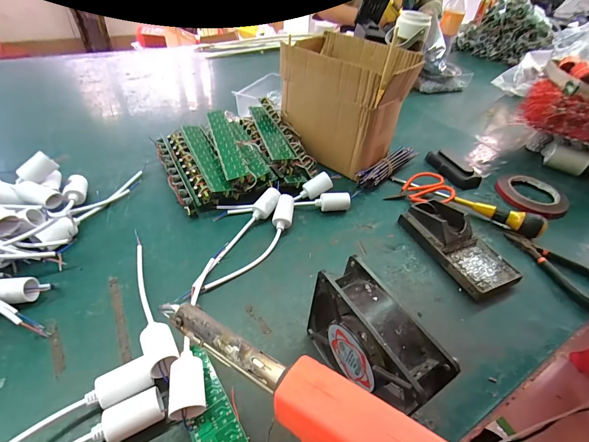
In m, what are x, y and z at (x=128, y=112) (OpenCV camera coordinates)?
(-0.375, -0.244, 0.703)

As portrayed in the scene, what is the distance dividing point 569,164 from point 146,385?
0.81 meters

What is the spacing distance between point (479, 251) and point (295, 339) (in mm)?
300

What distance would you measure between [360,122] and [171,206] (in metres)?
0.32

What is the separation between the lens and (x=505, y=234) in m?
0.49

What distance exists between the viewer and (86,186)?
476 millimetres

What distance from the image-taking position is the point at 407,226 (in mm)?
477

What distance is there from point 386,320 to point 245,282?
0.20 metres

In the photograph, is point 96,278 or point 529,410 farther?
point 529,410

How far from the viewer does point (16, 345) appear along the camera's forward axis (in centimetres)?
31.9

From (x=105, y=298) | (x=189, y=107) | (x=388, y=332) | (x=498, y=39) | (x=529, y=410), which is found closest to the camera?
(x=388, y=332)

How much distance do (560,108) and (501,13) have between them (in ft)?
3.05

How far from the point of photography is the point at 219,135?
21.34 inches

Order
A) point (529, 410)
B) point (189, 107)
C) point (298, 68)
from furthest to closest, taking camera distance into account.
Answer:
point (529, 410)
point (189, 107)
point (298, 68)

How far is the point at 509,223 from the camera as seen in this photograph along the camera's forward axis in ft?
1.60

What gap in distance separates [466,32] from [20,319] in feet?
5.64

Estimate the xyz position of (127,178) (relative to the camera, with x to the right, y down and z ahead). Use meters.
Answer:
(-0.281, -0.071, 0.525)

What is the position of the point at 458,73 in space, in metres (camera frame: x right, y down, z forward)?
(0.492, -0.441, 0.934)

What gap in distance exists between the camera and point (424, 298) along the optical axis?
1.299 ft

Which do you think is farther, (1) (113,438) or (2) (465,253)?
(2) (465,253)

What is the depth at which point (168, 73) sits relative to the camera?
85.3 cm

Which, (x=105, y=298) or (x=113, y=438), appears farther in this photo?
(x=105, y=298)

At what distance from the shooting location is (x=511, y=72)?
85.2 centimetres
